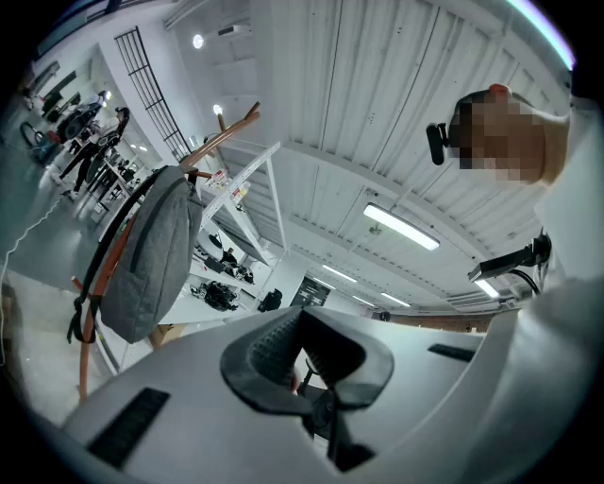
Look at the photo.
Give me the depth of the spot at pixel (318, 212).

The spot at pixel (318, 212) sits about 9.7 feet away.

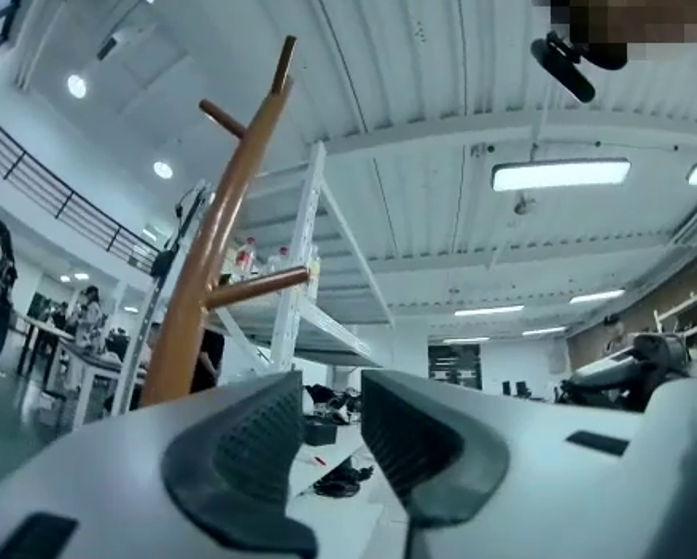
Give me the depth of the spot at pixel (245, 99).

The spot at pixel (245, 99) sits about 4.2 feet away.

